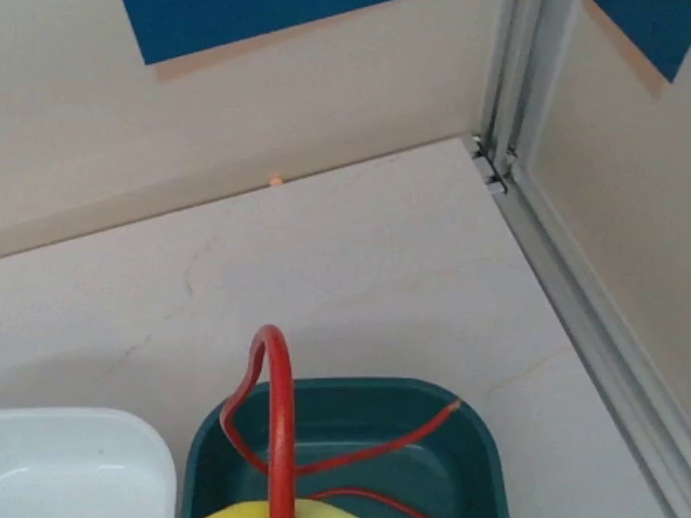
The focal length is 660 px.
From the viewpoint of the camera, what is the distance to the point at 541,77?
0.510m

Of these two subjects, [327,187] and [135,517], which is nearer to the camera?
[135,517]

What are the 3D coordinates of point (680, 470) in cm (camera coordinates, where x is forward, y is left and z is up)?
(41.3, -20.4, -13.0)

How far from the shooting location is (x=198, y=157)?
1.675 feet

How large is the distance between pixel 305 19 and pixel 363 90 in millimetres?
83

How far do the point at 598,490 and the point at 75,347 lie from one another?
358 mm

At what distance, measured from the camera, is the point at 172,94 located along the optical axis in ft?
1.503

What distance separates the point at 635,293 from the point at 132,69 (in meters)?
0.376

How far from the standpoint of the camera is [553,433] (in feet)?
1.347

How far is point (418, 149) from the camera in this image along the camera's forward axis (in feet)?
1.814

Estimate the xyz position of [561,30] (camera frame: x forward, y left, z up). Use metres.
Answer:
(0.478, -0.147, 0.156)

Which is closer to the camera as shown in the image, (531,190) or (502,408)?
(502,408)

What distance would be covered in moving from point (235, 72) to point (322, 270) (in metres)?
0.154

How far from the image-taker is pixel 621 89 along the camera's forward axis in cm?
44.0

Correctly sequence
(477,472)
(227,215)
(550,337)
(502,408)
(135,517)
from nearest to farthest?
(477,472) → (135,517) → (502,408) → (550,337) → (227,215)

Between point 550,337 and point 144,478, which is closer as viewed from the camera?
point 144,478

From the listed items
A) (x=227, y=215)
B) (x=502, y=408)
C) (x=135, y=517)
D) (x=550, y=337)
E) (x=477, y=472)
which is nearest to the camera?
(x=477, y=472)

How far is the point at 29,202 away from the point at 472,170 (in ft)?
1.143

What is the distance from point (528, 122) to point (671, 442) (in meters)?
0.259

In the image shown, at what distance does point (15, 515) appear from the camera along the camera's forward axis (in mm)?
381

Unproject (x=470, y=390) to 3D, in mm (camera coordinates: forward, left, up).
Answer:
(429, -80, -86)

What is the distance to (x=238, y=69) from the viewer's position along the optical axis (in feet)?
1.513

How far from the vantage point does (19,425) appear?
1.196 feet
